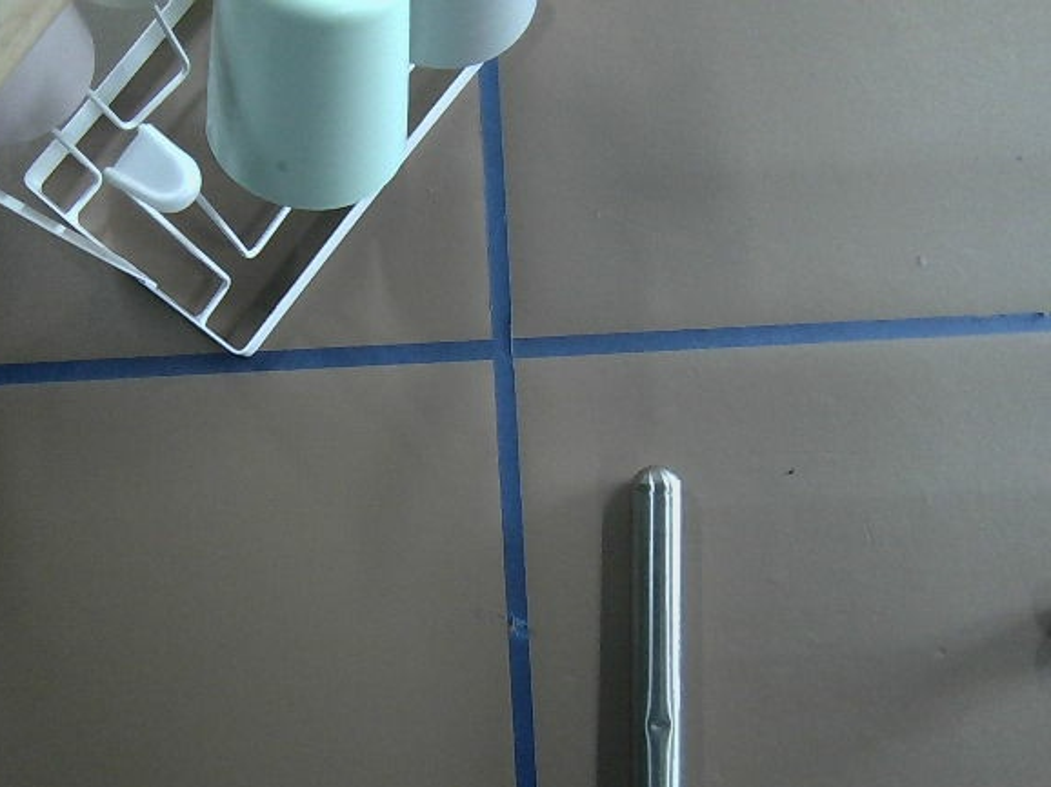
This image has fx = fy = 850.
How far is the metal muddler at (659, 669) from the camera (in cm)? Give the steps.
True span ≈ 2.2 cm
Edges: (633, 669), (680, 669)
Apparent span = 680 − 633 = 47 px
Depth = focal length × true span ÷ apparent span = 850 × 2.2 ÷ 47 = 39.8 cm
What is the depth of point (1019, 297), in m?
0.412
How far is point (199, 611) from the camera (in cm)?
40.1
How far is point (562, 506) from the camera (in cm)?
40.6
